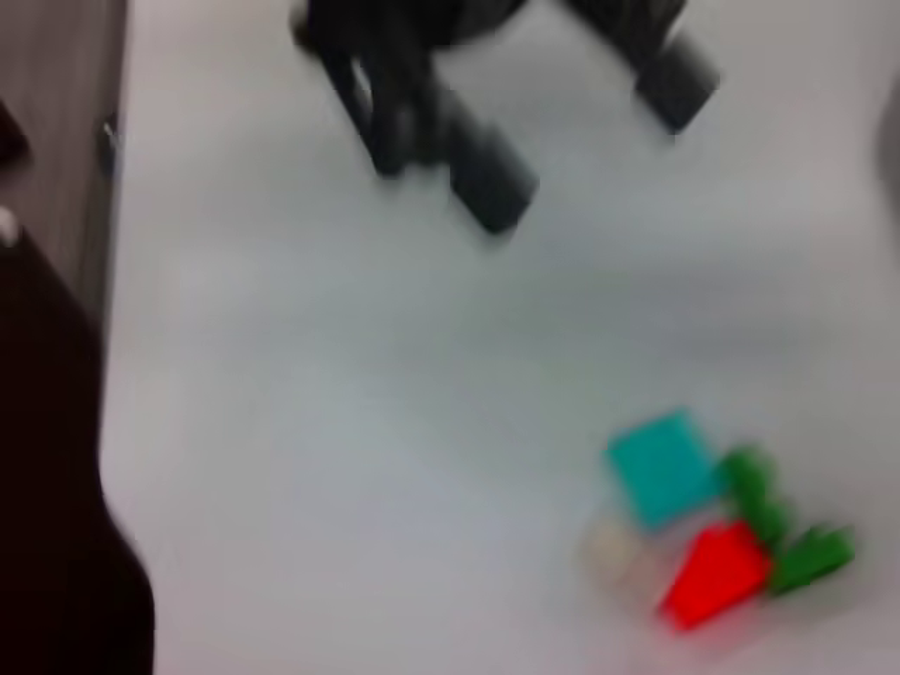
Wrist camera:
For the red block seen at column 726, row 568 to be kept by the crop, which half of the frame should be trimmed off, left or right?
left
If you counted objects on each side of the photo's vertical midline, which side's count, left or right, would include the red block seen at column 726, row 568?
right
